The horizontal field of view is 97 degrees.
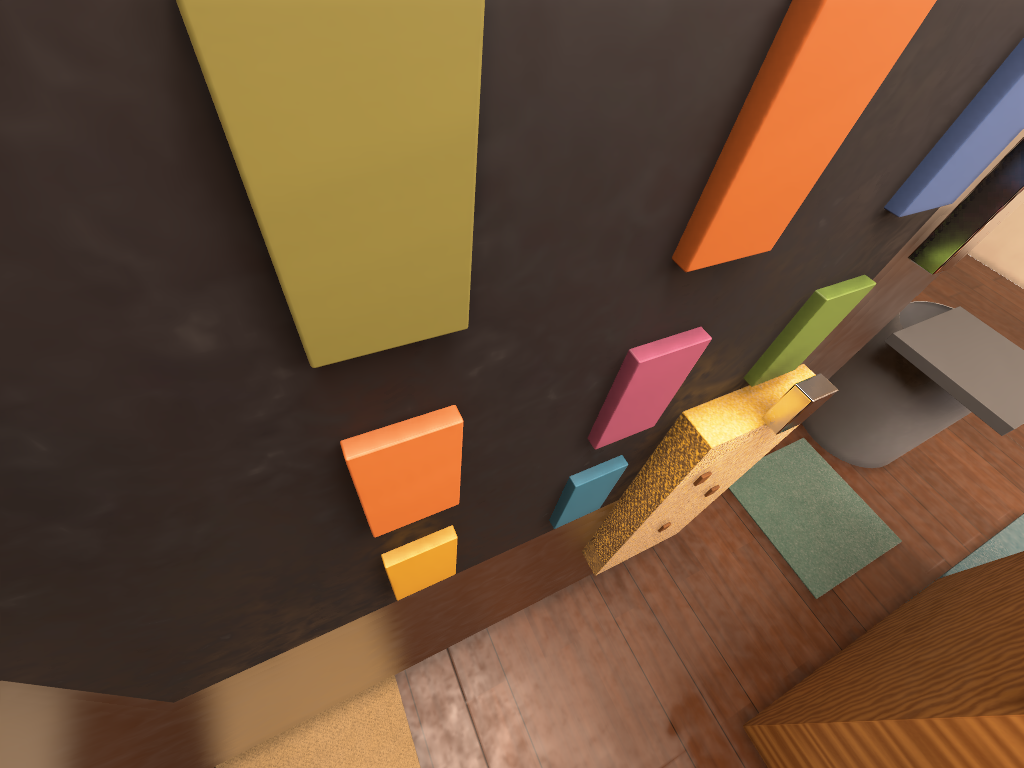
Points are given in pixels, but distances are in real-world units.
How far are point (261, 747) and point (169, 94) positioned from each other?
1.558 m

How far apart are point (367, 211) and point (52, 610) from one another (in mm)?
388

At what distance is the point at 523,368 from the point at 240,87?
0.255m

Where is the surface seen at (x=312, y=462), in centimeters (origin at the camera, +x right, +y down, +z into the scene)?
(-14.6, 5.8, 33.3)

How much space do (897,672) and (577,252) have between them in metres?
1.412

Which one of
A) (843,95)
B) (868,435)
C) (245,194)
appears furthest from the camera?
(868,435)

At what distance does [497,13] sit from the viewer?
17.0 cm

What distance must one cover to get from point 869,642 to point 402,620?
58.10 inches

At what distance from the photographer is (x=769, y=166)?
0.281 meters

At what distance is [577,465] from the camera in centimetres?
60.2

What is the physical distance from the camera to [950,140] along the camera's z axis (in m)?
0.375

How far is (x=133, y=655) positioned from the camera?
0.444 m

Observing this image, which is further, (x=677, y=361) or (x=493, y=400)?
(x=677, y=361)

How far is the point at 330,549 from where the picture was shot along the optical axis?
18.10 inches

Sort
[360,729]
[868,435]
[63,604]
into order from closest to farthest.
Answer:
[63,604] → [360,729] → [868,435]

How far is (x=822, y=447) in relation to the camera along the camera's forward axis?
6.560 ft

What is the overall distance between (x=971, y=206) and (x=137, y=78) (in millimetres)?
709

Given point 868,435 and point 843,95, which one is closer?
point 843,95

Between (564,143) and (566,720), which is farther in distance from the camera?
(566,720)

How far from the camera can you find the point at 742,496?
70.56 inches

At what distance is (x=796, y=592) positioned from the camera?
159.5 cm

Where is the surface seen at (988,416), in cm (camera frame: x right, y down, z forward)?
(139.8, 9.5, 133.1)

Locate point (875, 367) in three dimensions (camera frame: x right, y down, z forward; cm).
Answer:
(137.7, -6.3, 171.9)
